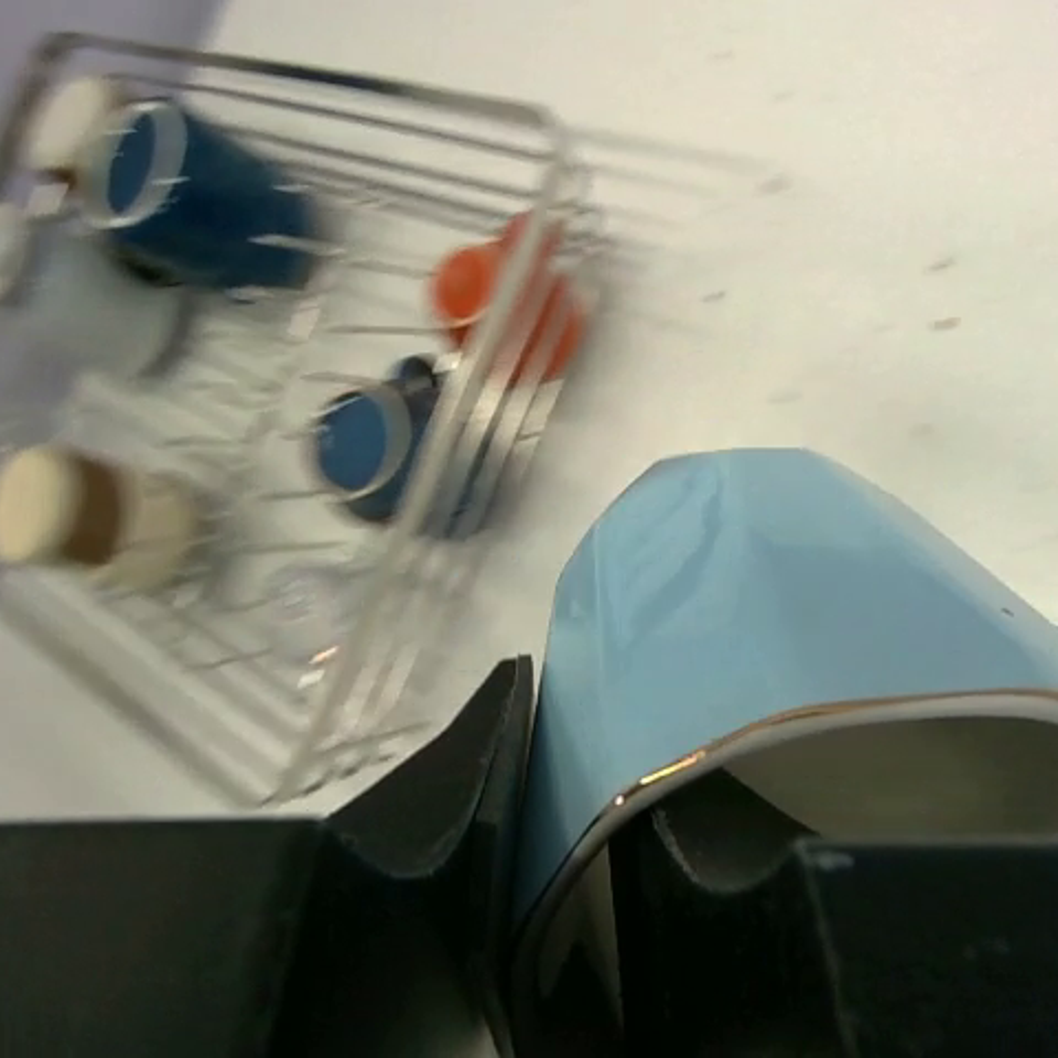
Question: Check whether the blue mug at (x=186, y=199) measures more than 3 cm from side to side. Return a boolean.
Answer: true

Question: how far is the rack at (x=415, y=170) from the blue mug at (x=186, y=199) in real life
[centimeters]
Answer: ~12.3 cm

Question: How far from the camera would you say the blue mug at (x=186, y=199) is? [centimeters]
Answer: ~44.5 cm

